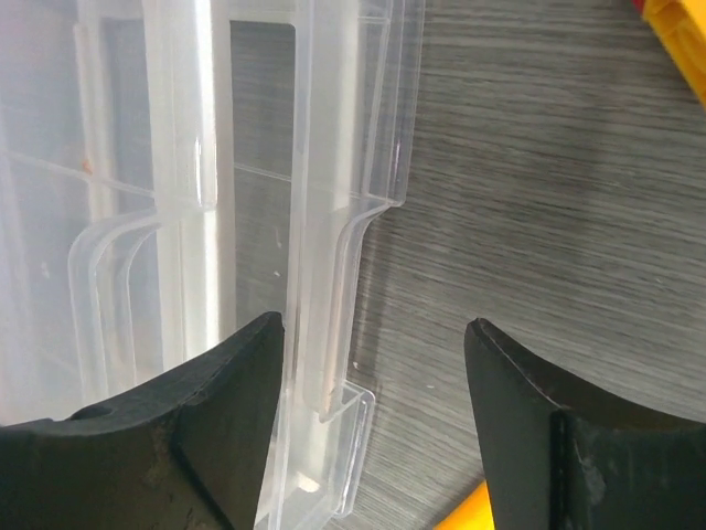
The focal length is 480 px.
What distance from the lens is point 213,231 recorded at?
22.6 centimetres

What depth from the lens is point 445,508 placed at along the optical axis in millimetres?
204

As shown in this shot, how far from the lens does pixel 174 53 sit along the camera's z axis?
8.21 inches

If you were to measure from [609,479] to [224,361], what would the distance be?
77 mm

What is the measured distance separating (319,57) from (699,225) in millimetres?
137

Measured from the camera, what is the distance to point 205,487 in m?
0.084

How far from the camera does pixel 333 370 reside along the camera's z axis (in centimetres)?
21.0

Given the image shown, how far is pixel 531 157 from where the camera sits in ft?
0.494

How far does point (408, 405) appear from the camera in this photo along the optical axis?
0.201 m

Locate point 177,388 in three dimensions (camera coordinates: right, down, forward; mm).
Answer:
(-33, 23, 90)

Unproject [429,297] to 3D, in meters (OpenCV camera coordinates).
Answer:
(0.030, 0.013, 0.183)

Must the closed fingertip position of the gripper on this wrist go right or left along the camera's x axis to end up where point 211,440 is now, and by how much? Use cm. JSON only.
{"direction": "left", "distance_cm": 3.2}

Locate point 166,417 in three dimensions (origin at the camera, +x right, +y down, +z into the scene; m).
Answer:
(-0.028, 0.023, 0.073)

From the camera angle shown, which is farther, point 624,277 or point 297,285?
point 297,285

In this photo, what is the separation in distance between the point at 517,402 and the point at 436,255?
92 mm

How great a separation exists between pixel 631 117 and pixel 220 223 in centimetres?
17.1

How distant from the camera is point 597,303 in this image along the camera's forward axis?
150 millimetres

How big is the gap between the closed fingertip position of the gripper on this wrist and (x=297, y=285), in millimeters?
62

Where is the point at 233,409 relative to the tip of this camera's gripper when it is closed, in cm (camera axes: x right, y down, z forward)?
(-3.1, 1.0, -4.9)

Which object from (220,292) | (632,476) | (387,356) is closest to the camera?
(632,476)

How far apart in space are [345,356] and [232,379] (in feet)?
0.380

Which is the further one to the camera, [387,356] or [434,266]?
[387,356]

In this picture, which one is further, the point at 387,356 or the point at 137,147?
the point at 137,147

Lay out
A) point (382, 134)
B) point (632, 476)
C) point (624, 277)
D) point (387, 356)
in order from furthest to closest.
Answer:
point (387, 356)
point (382, 134)
point (624, 277)
point (632, 476)

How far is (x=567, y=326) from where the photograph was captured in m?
0.157

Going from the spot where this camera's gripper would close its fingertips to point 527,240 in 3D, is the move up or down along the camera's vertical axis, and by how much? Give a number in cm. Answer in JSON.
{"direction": "up", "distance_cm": 2.8}

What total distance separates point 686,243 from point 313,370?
0.147 m
